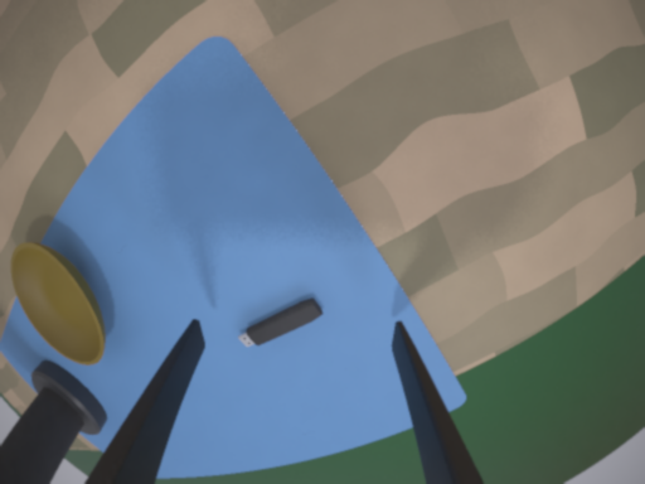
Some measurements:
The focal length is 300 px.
In the gripper's frame, pixel (260, 290) sits relative to its pointing line, up or down, at 11 millimetres up.
The gripper is lined up with pixel (330, 257) once it moves 15 millimetres to the right and 29 millimetres up.
Aiming the tool tip at pixel (528, 18) without moving forward requires 104 millimetres to the right and 146 millimetres up.
In the photo, the bowl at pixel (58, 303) is found to the left of the gripper.
Along where the gripper points, the separation between its tips and the plug is 13 millimetres.
